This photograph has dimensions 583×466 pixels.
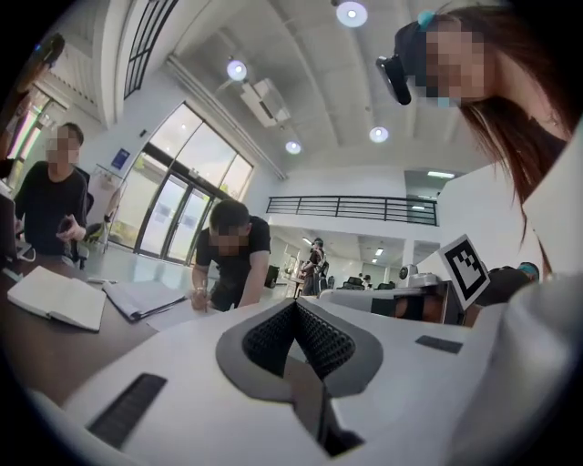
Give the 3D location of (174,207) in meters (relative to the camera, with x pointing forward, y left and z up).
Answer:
(3.045, 3.228, 0.677)

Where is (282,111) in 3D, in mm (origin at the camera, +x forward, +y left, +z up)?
(3325, 294, 3605)

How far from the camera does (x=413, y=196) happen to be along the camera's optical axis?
3753 mm

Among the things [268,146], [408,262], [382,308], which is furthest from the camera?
[268,146]

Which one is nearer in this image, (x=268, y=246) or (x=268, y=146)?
(x=268, y=246)

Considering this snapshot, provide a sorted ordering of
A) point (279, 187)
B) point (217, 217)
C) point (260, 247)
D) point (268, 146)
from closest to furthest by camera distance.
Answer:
point (217, 217), point (260, 247), point (268, 146), point (279, 187)

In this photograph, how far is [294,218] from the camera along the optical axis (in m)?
4.84

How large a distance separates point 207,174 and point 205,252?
4.14 meters

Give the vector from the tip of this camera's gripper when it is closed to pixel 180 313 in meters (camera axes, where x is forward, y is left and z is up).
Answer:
(0.264, 0.415, -0.246)

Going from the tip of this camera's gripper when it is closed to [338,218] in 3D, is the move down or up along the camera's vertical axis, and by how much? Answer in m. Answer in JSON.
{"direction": "up", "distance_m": 0.452}

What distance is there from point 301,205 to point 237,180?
2567mm

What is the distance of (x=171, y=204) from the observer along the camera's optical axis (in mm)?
2969

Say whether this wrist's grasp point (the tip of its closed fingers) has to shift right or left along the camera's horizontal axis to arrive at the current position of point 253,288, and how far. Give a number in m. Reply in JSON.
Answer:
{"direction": "left", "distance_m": 0.177}

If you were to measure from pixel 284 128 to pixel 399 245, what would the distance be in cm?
566.1

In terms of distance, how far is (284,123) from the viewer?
419.8cm

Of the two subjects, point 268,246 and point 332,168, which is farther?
point 332,168

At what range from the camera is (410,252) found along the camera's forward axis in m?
2.86

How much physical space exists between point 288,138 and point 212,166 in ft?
10.03

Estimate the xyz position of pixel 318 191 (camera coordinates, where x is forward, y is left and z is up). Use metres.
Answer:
(4.804, -0.926, 1.456)

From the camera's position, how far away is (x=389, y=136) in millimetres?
3736

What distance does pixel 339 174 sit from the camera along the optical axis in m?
4.66

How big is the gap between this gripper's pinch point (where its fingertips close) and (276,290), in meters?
5.80

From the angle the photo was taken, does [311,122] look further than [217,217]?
Yes

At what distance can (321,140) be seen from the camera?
469.7 cm

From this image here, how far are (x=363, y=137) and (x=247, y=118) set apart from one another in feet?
13.74

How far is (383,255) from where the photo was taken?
4.82m

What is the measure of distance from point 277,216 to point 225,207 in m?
4.73
